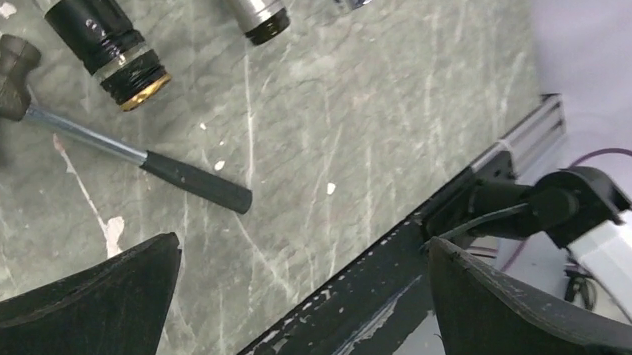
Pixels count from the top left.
Aligning the TCP with the hammer requires a shift to the left.
For the fingertips to be even with the hammer, the arm must advance 8.2 centimeters.
